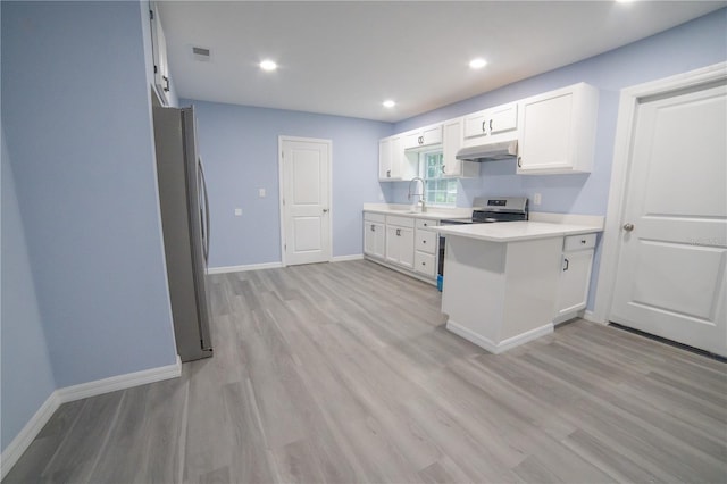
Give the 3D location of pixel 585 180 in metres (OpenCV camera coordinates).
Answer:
(2.09, -0.58, 2.82)

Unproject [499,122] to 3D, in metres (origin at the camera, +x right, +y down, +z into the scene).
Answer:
(1.47, -1.29, 3.23)

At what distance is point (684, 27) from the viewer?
2203 mm

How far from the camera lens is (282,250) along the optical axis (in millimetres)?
4875

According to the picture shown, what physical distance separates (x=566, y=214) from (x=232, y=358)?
10.8ft

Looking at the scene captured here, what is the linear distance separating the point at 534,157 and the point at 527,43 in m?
0.99

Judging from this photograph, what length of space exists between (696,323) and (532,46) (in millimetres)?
2572

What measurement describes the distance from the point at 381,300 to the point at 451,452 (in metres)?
2.03

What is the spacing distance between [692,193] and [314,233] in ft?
14.4

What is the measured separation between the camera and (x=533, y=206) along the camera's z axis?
3266 millimetres

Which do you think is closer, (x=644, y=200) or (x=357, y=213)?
(x=644, y=200)

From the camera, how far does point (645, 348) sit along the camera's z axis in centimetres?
237

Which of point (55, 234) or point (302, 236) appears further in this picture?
point (302, 236)

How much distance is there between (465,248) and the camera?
242cm

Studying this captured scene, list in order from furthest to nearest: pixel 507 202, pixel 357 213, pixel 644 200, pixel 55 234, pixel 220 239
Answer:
pixel 357 213 → pixel 220 239 → pixel 507 202 → pixel 644 200 → pixel 55 234

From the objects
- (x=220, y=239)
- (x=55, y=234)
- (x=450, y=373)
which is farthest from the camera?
(x=220, y=239)

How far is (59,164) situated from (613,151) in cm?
393

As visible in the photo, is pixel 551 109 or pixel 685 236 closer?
pixel 685 236

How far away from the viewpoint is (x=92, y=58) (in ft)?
5.14

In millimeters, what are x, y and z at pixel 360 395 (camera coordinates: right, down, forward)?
(-17, 923, 1797)

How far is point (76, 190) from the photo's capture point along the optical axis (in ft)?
5.28

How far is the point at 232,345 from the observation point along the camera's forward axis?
2.38 metres

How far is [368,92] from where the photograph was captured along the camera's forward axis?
3803 millimetres
